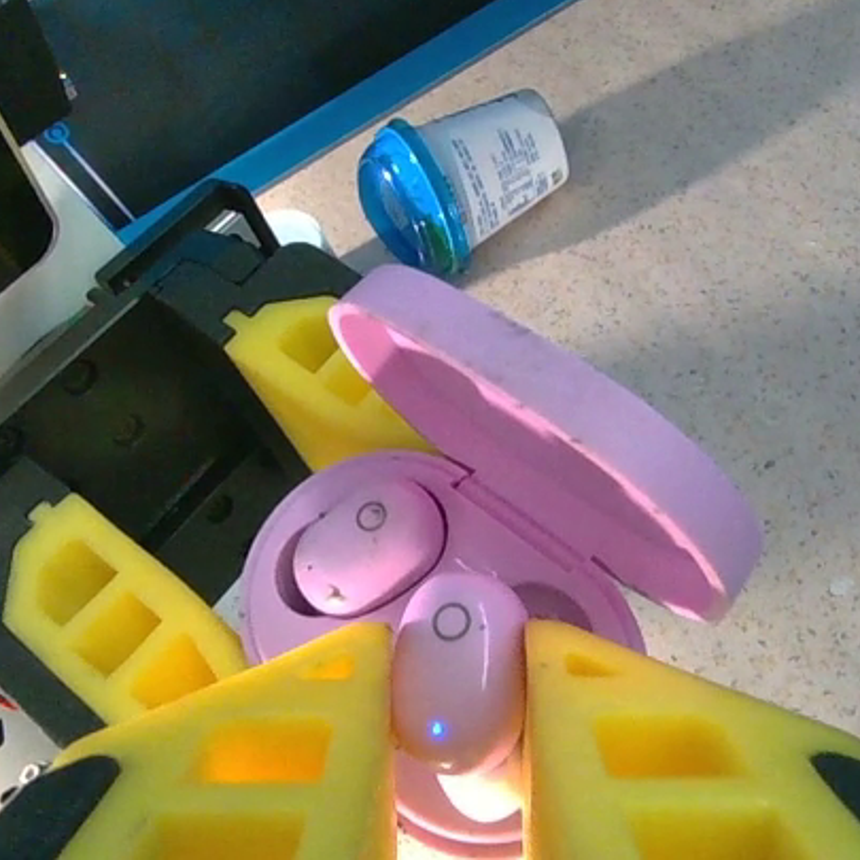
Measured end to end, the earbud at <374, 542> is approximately 21 mm.
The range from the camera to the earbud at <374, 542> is 109 mm.
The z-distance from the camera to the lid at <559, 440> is 86 mm.
